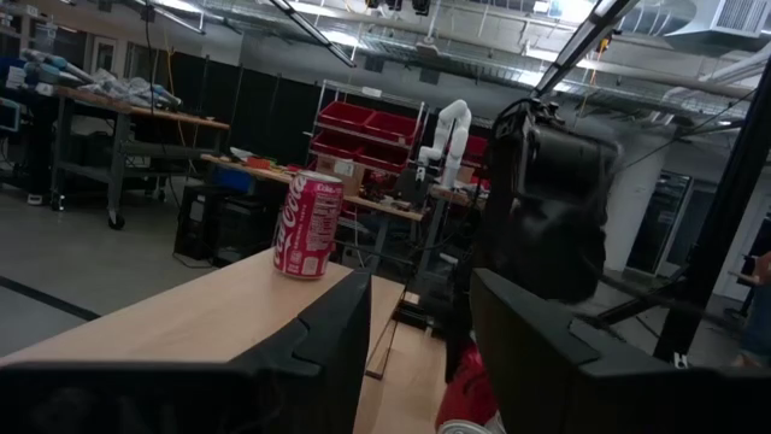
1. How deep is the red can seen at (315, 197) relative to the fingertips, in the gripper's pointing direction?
roughly 34.0 cm
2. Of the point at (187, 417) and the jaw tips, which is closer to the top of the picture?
the jaw tips
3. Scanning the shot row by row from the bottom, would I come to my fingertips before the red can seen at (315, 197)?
yes
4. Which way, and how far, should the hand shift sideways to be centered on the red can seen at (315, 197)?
left: 9.6 cm
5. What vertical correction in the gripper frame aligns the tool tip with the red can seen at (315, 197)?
down: 7.4 cm
